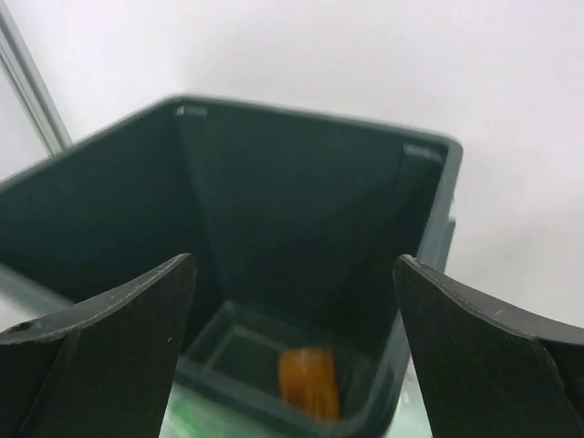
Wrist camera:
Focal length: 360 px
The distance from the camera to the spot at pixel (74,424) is 3 in.
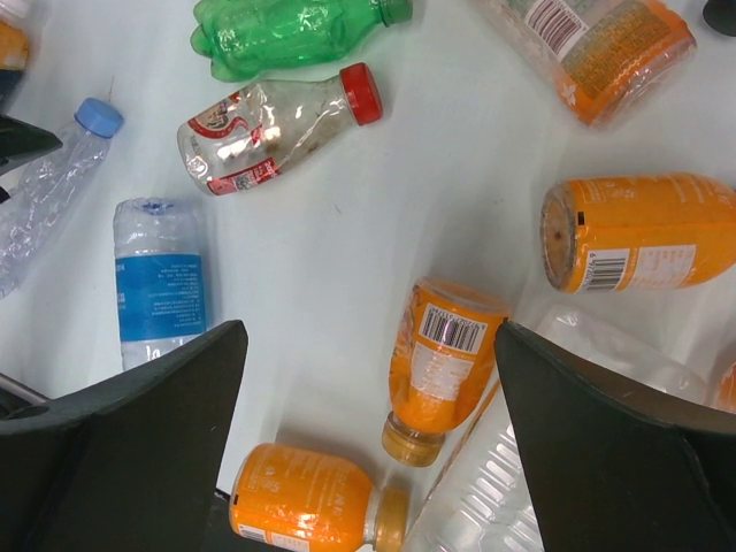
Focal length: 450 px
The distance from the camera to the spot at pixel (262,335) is 14 in.
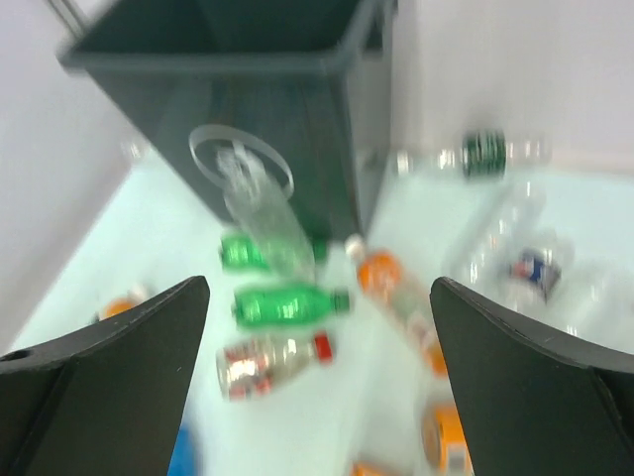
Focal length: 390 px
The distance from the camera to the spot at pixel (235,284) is 24 in.
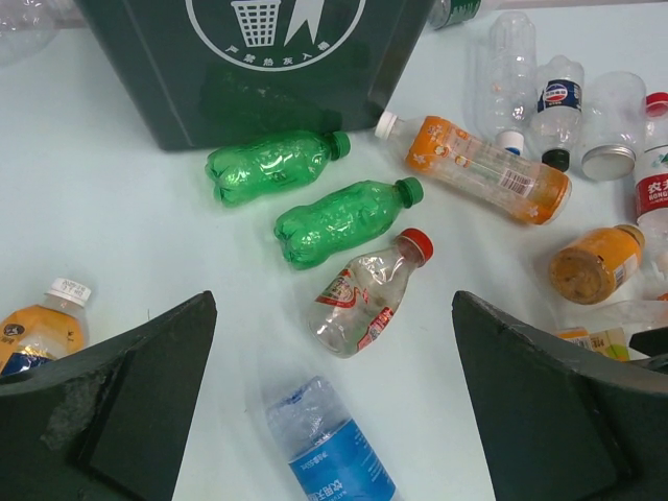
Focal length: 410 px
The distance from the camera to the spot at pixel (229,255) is 16 in.
